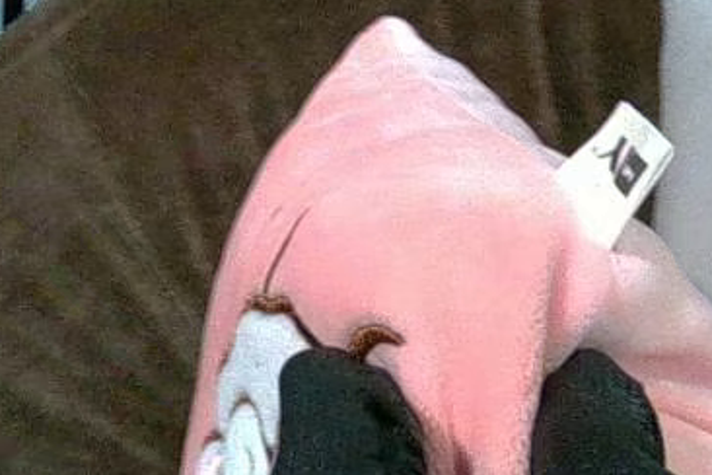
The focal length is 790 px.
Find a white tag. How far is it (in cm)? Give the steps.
Location: (609, 176)
Edge pixels: (584, 144), (644, 200)
Span in the image = √((644 − 584)² + (200 − 144)²) = 82 px
Real span ≈ 1.3 cm
Distance from the camera = focal length × real span ÷ span in the image = 790 × 1.3 ÷ 82 = 12.5 cm
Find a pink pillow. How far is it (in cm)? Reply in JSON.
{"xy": [411, 215], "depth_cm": 9.5}
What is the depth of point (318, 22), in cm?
45.4
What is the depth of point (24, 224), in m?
0.495
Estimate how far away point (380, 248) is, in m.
0.095
